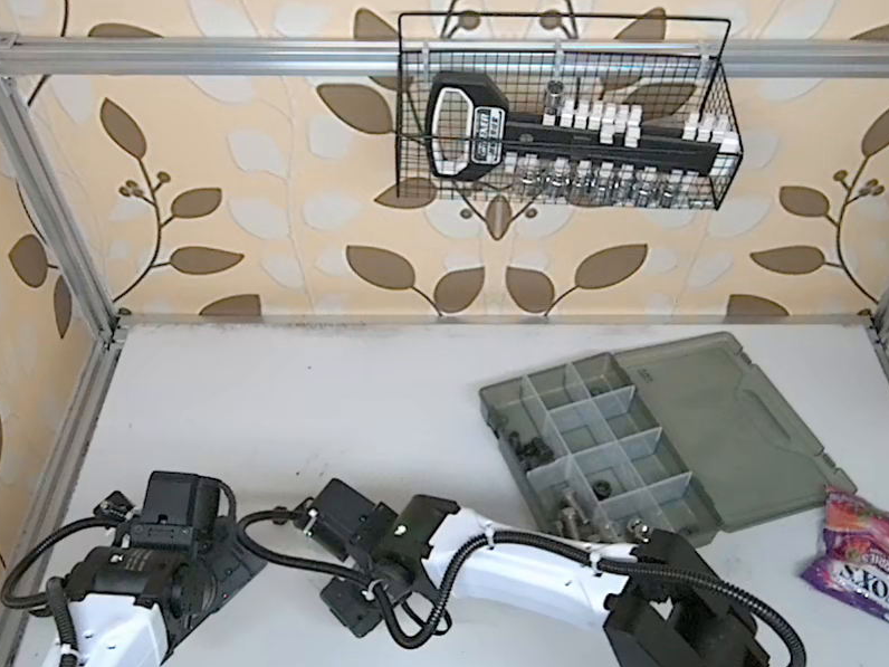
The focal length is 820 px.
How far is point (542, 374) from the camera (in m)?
1.106
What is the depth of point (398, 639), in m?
0.654
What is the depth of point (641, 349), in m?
1.158
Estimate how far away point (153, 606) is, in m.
0.563
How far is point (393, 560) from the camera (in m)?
0.688
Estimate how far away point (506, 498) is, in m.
1.048
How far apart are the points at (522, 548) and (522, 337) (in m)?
0.609
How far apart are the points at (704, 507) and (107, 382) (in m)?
0.829
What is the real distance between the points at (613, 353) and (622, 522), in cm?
25.6
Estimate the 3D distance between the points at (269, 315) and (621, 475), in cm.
58.7
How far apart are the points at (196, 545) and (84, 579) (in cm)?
10.4
